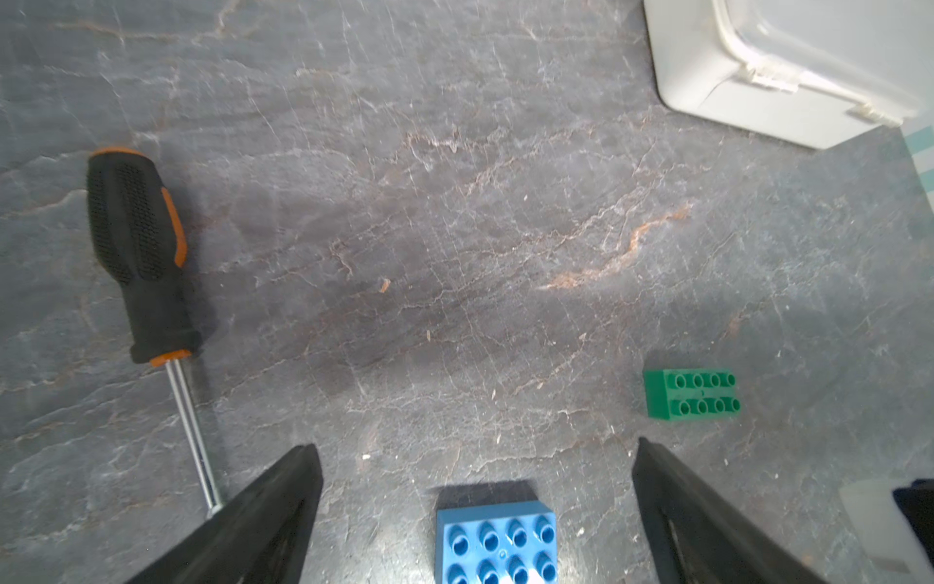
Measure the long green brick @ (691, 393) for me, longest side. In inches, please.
2.7 inches

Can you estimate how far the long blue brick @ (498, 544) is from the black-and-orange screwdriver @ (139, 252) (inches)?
8.3 inches

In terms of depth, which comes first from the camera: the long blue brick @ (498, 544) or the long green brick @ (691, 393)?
the long blue brick

